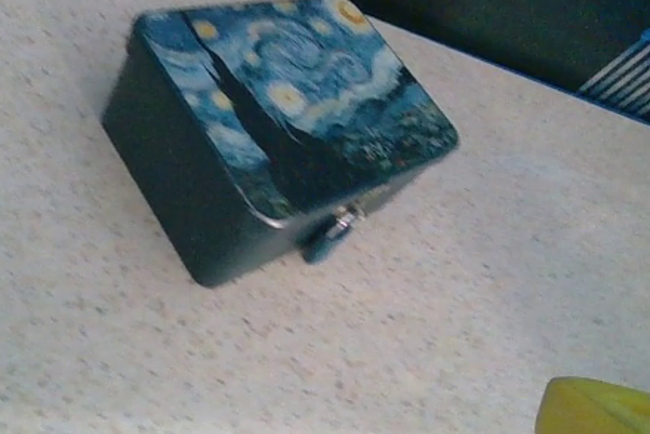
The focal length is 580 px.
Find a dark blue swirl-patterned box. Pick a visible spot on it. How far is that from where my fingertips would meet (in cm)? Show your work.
Where the fingertips would meet: pixel (252, 404), depth ≈ 9.3 cm
Dark blue swirl-patterned box: pixel (265, 123), depth ≈ 28.1 cm
Ahead = object depth - fingertip depth = 28.1 - 9.3 = 18.8 cm
Right of the fingertips ≈ 0.9 cm
Down from the fingertips ≈ -6.8 cm
Distance = √(ahead² + right² + down²) = √(18.8² + 0.9² + (-6.8)²) = 20.0 cm
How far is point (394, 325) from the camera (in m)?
0.348
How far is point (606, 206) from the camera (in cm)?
54.3
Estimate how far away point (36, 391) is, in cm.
24.2
